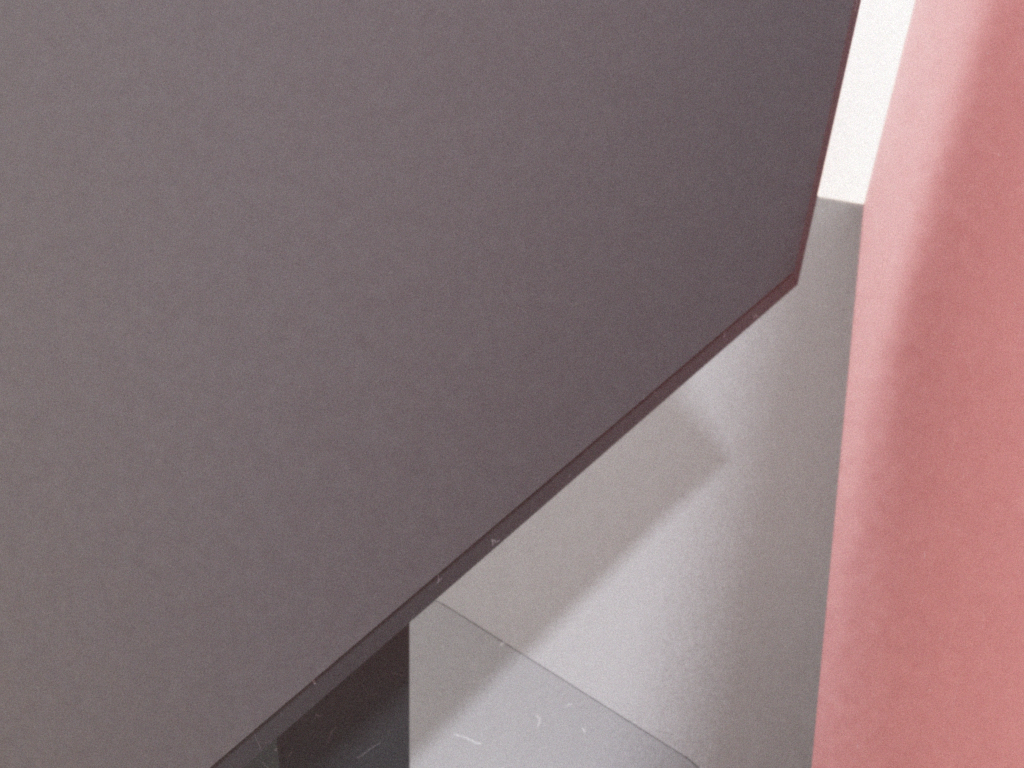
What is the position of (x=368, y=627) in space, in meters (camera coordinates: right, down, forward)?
(-0.039, 0.066, 0.326)

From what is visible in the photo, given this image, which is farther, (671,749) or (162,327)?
(671,749)

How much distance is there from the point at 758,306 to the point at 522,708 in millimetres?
182

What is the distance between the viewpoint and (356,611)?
31.8 centimetres

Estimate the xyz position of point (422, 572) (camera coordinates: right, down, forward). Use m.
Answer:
(-0.025, 0.053, 0.339)

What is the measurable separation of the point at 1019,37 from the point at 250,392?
231 millimetres

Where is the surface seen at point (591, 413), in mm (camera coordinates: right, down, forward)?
(26, 10, 388)

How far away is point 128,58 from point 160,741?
15.6cm

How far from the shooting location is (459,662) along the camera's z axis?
0.477 m

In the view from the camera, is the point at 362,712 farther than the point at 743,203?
No

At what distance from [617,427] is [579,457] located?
0.075ft

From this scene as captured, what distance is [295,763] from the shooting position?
34.5 centimetres

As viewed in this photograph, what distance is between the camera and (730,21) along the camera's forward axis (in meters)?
0.355

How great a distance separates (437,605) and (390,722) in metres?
0.118

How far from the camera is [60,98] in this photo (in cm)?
18.3

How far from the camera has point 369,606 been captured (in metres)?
0.322

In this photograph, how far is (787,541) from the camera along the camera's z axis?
21.89 inches

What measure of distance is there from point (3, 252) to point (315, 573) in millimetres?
131

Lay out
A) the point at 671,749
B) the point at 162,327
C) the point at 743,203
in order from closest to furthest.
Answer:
the point at 162,327
the point at 743,203
the point at 671,749

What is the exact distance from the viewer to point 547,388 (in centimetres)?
35.5

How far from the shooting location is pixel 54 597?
8.85 inches

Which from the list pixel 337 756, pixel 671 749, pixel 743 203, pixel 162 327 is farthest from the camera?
pixel 671 749
